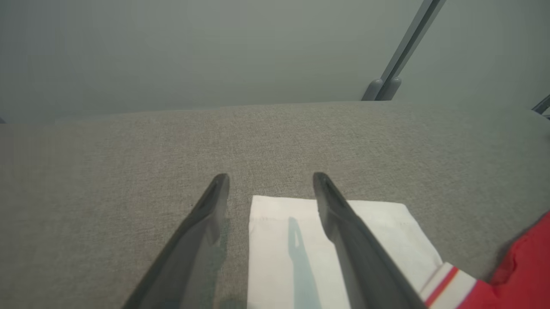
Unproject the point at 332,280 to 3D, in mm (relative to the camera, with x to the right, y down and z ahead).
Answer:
(35, 70, 125)

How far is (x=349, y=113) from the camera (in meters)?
0.240

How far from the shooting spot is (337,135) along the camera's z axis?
0.211 metres

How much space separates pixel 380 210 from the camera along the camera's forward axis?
16.4 cm

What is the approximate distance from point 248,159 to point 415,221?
0.142 m

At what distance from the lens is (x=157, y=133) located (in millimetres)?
176

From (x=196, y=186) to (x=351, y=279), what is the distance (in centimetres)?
11.9

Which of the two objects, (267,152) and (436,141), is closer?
(267,152)

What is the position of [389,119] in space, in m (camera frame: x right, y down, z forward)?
(0.135, -0.053, 0.246)

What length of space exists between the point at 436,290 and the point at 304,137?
0.149 metres

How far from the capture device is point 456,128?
26.5 cm

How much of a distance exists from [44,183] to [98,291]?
8.7cm

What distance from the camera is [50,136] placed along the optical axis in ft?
0.510

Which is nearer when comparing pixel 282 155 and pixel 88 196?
pixel 88 196

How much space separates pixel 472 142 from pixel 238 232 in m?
0.301

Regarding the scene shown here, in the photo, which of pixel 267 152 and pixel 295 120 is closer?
pixel 267 152

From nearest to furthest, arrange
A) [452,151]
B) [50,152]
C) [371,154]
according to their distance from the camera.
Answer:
[50,152]
[371,154]
[452,151]

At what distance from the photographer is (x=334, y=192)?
0.089m

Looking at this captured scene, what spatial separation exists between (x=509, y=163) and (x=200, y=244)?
35.6 cm

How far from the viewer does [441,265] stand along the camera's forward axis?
5.66 inches

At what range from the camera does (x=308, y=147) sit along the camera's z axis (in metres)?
0.194

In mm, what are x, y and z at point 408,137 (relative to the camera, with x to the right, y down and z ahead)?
(148, -30, 230)

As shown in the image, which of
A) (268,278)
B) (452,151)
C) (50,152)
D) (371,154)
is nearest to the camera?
(268,278)
